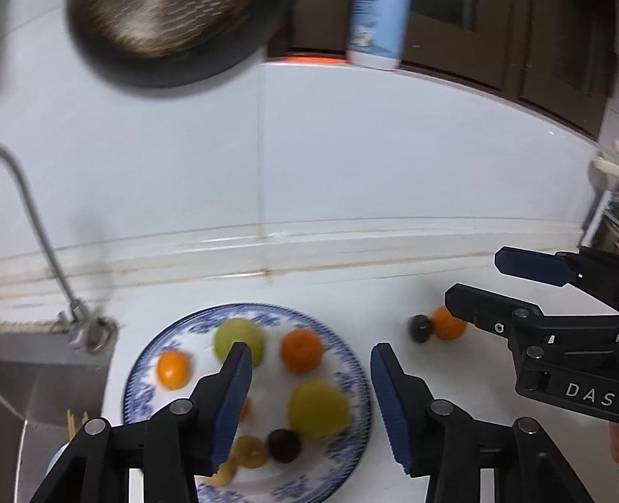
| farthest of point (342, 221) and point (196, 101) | point (342, 221) |
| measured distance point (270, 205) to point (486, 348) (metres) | 0.303 |
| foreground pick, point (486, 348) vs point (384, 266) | point (486, 348) |
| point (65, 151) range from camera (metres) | 0.242 |
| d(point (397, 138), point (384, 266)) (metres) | 0.172 |
